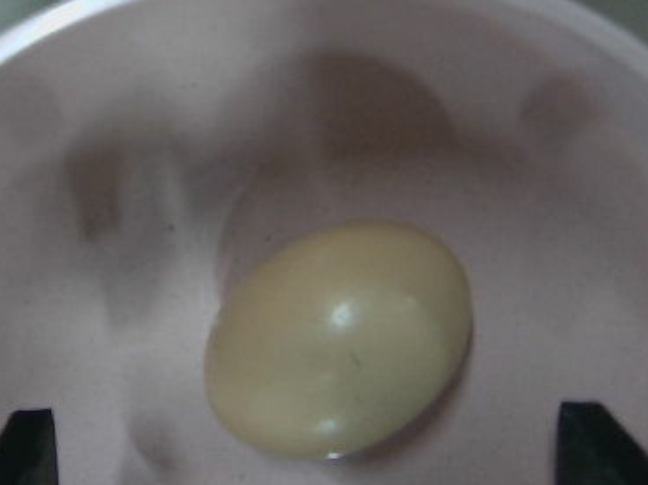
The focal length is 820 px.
Prompt: To point the jaws dead-on at the egg, how much should they move horizontally and vertically in the gripper's frame? Roughly is fine.
Response: Right 7 millimetres / up 19 millimetres.

